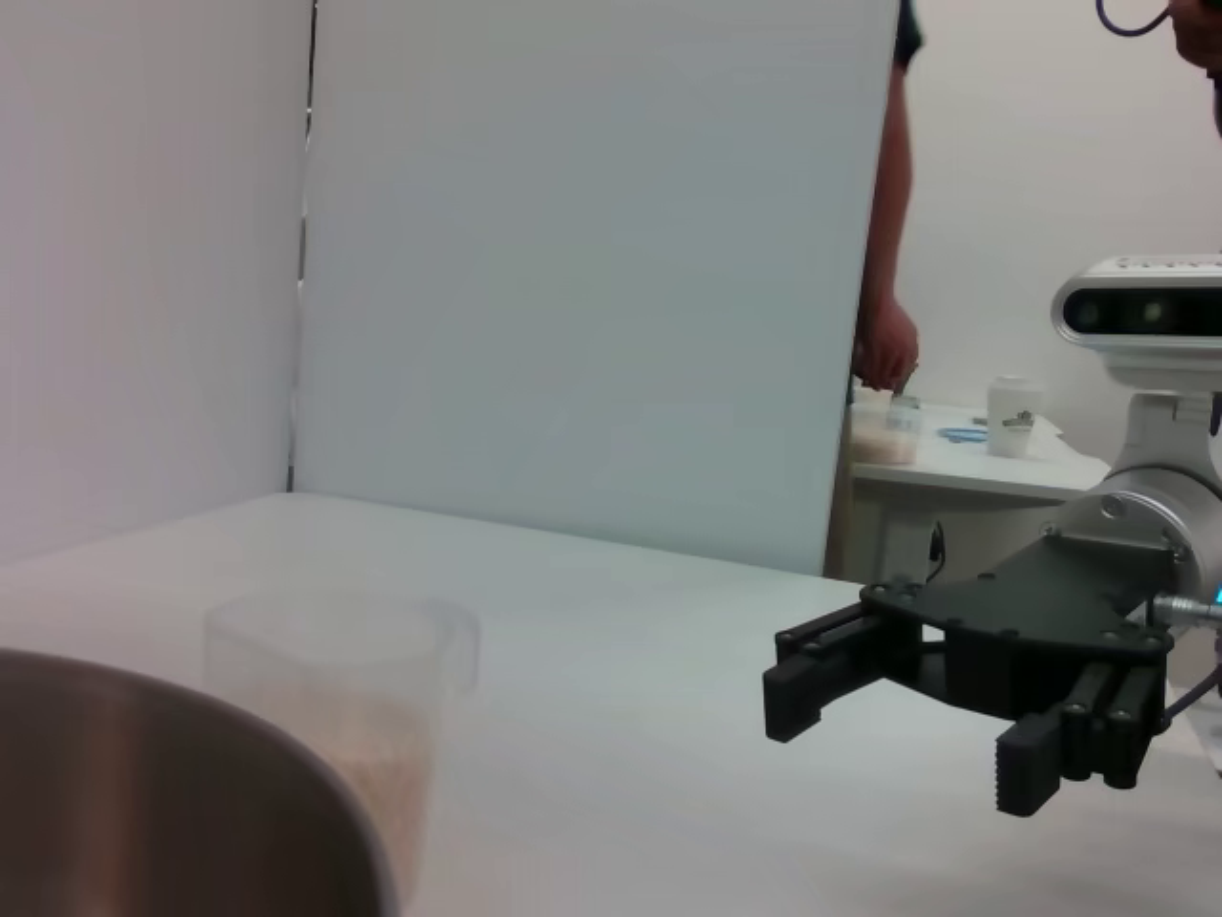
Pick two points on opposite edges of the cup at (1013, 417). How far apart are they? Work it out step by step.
Physical span: about 6.8 cm
Opposite edges: (988, 417), (1035, 417)
Span in the image = 1035 - 988 = 47 px
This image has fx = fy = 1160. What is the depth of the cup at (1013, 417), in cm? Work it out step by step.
Distance = focal length * physical span / span in the image = 1160 * 6.8 / 47 = 167.8 cm
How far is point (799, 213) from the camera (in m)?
0.741
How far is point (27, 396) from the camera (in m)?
0.621
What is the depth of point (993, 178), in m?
2.469
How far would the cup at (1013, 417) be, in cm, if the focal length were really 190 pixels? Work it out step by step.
Distance = focal length * physical span / span in the image = 190 * 6.8 / 47 = 27.5 cm
